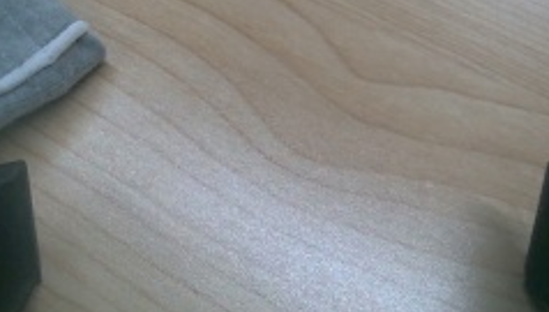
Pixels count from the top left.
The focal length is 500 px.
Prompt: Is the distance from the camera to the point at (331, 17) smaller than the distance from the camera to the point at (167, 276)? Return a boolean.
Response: False

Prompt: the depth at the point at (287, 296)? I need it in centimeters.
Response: Approximately 9.5 centimeters.

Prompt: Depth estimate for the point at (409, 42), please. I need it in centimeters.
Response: Approximately 12.3 centimeters.

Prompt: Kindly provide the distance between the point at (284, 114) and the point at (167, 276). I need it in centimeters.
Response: Approximately 4.3 centimeters.

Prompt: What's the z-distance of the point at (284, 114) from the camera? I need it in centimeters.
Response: Approximately 11.2 centimeters.

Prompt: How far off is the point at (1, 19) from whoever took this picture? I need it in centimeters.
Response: Approximately 10.1 centimeters.

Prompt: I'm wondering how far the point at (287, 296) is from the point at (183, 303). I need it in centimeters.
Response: Approximately 1.9 centimeters.

